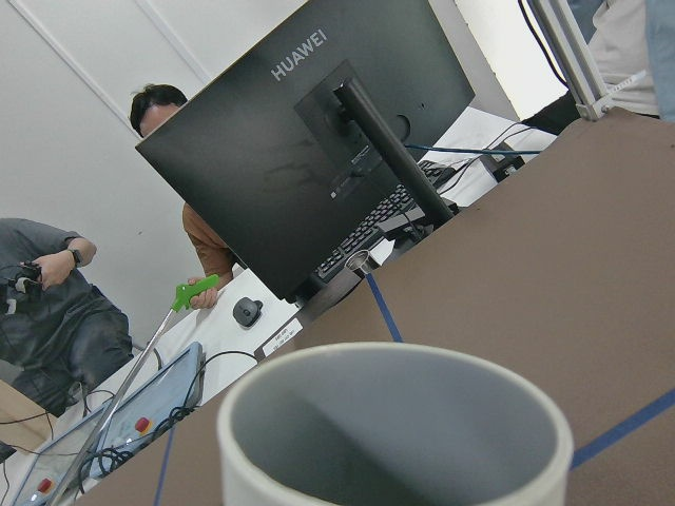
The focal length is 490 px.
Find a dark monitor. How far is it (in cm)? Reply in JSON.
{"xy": [264, 153], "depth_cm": 72.5}
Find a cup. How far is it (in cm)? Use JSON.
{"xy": [354, 424], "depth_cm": 16.0}
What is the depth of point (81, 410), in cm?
144.6
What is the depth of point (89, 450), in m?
1.105
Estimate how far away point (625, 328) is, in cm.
40.3
